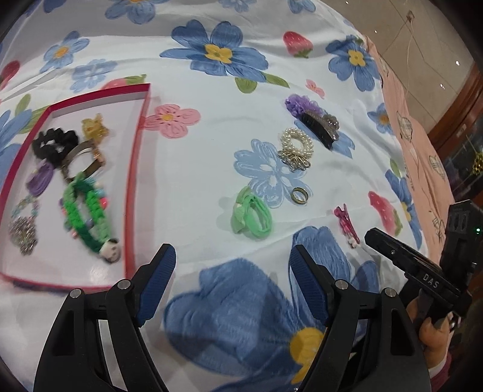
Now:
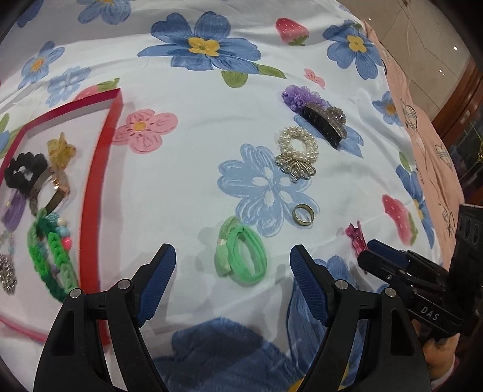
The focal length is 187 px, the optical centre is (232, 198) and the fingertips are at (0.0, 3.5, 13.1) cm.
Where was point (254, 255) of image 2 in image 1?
[262, 218]
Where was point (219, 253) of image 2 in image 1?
[236, 212]
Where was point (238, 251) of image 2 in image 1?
[251, 213]
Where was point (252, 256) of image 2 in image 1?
[260, 219]
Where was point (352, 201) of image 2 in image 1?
[340, 191]
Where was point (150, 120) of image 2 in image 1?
[176, 113]
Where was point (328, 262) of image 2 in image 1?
[319, 229]
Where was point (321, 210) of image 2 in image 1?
[314, 194]
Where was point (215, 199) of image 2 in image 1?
[231, 177]
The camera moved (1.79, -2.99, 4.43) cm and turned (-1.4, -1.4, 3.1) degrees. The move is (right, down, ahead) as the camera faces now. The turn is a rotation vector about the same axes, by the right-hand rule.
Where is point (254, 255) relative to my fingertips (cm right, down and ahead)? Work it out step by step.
In image 1: (262, 218)
Lens distortion: small
Without the rotation = (262, 218) rotated by (1.4, 1.4, -3.1) degrees = (268, 212)
Disparity in y = 212 - 255 = -43 px
Pixels from centre = 212 - 198 = 14 px
Depth = (focal length * move down - pixels from centre * move ahead) / disparity = (187 * (-2.99) - 14 * 4.43) / (-43) = (-559.13 - 62.02) / (-43) = -621.15 / (-43) = 14.4 cm
Right of the camera: about 1.8 cm
Down from the camera: about 4.6 cm
From the fingertips = (right, down, depth) - fingertips = (1.8, 4.6, 14.4) - (0.0, 3.5, 13.1) = (1.8, 1.1, 1.3) cm
Between the fingers? maybe
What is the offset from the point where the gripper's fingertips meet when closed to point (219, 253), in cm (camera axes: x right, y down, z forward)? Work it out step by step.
In image 1: (236, 212)
Lens distortion: small
Without the rotation = (236, 212) rotated by (1.4, 1.4, -3.1) degrees = (241, 207)
Disparity in y = 207 - 253 = -46 px
Pixels from centre = 207 - 198 = 9 px
Depth = (focal length * move down - pixels from centre * move ahead) / disparity = (187 * (-2.99) - 9 * 4.43) / (-46) = (-559.13 - 39.87) / (-46) = -599 / (-46) = 13.0 cm
Right of the camera: about -1.0 cm
Down from the camera: about 4.0 cm
From the fingertips = (right, down, depth) - fingertips = (-1.0, 4.0, 13.0) - (0.0, 3.5, 13.1) = (-1.0, 0.5, -0.1) cm
Between the fingers? yes
